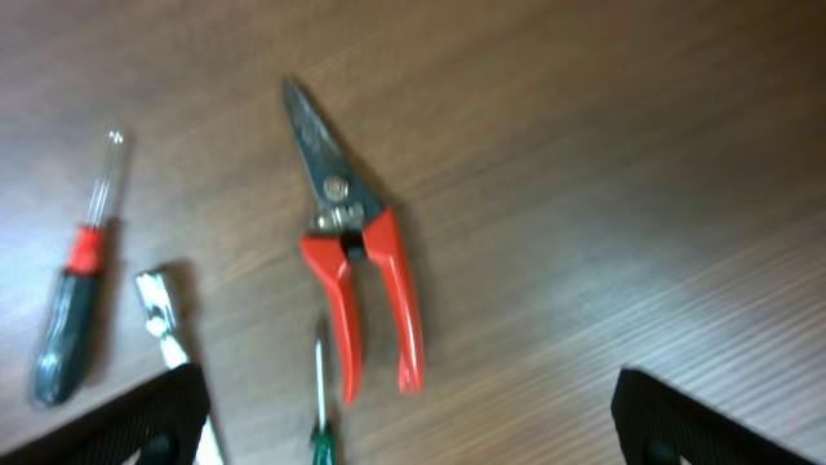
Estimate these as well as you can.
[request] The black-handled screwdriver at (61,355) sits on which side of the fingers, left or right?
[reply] left
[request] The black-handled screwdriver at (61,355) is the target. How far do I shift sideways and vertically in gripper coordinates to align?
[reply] 7.1 in to the left, 3.0 in down
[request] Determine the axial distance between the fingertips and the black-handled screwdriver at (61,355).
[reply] 3.7 in
